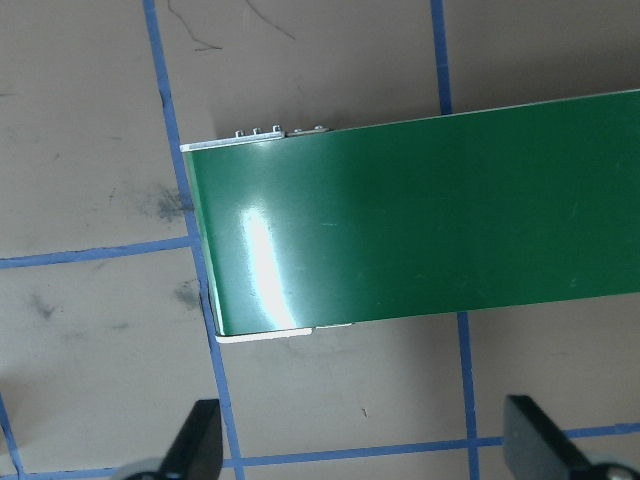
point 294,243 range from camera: 360 mm.
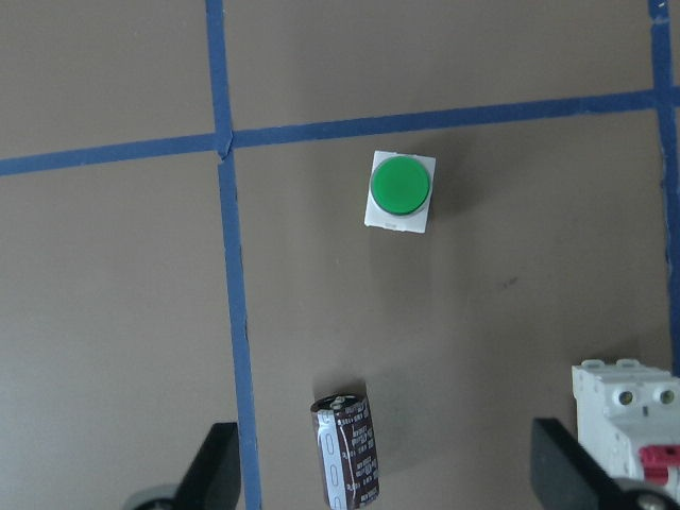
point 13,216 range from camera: 296 mm.
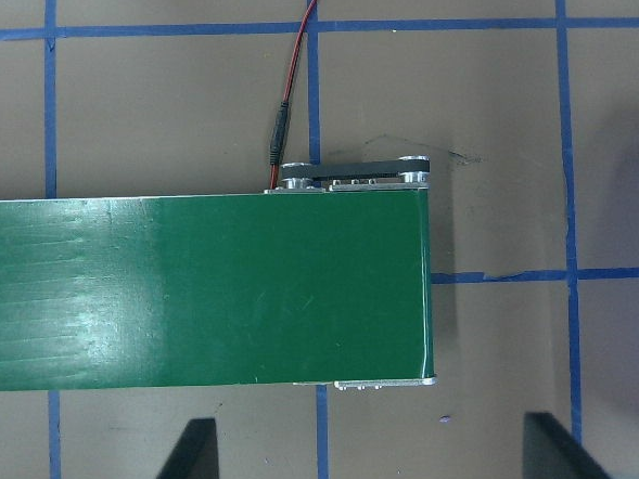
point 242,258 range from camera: 400 mm.
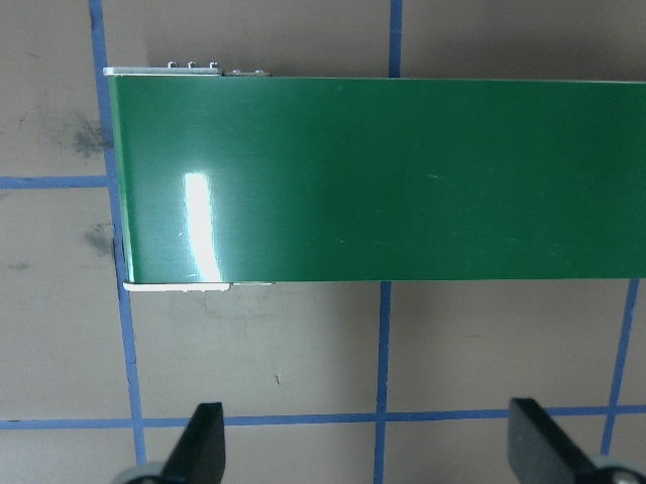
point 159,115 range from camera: 327 mm.
